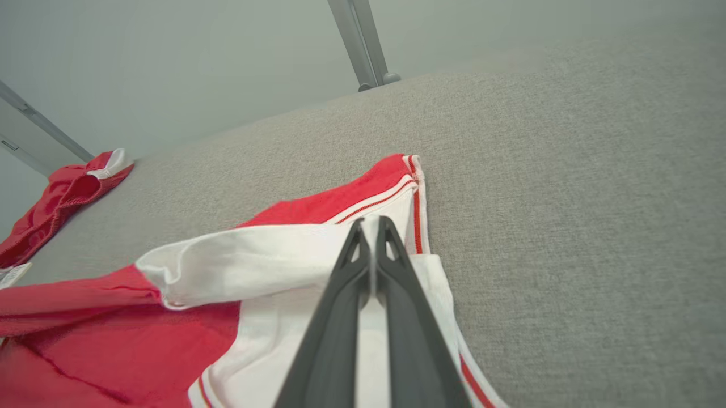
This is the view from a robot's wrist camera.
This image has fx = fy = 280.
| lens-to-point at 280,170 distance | 28 cm |
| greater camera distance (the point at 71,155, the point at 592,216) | the point at 71,155 |
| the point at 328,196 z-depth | 21 cm |
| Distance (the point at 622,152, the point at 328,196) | 19 cm |
